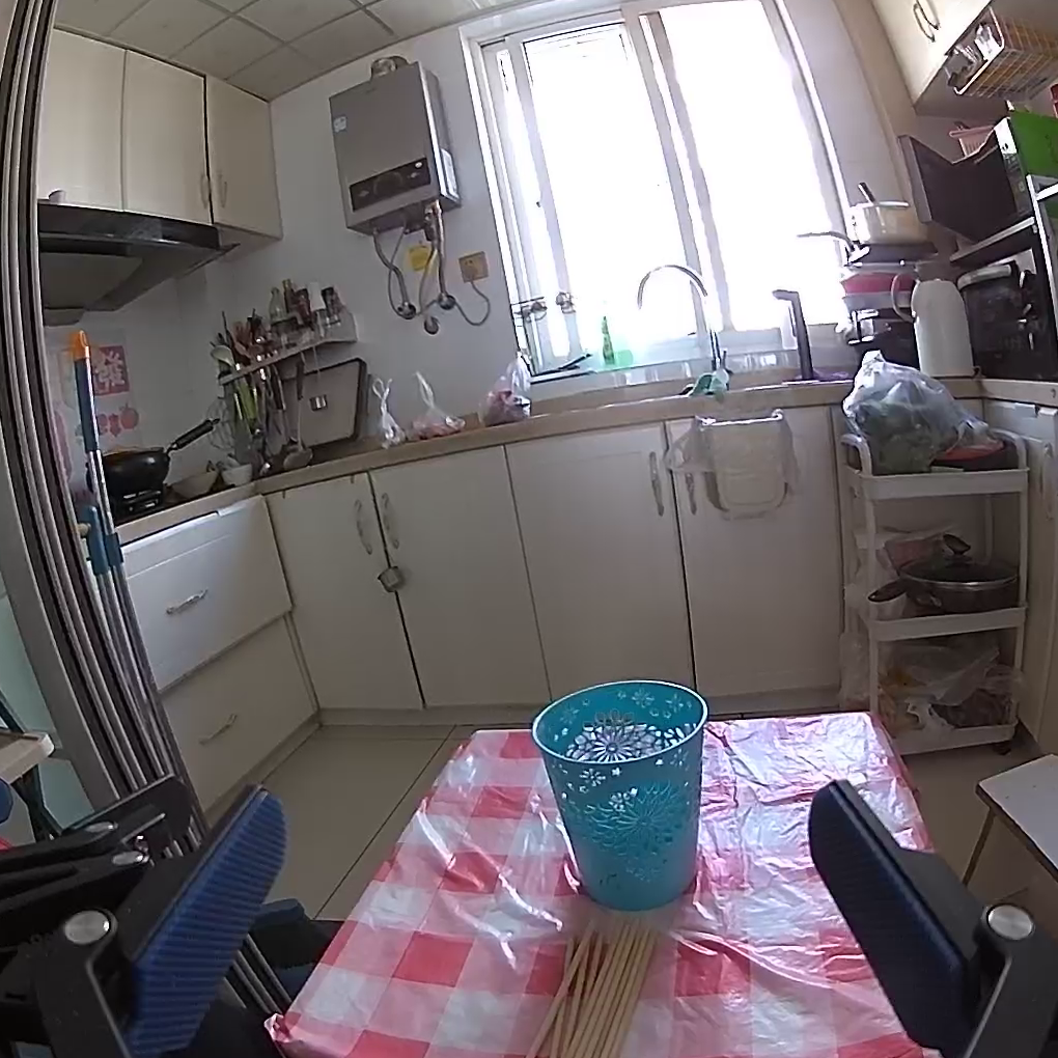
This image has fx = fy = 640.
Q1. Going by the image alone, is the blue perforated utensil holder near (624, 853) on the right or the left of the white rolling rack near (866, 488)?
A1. left

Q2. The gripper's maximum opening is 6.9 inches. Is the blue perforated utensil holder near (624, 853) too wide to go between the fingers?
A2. No.

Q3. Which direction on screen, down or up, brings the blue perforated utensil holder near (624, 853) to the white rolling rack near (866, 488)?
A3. up

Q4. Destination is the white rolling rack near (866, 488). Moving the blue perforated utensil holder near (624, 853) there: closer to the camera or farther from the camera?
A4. farther

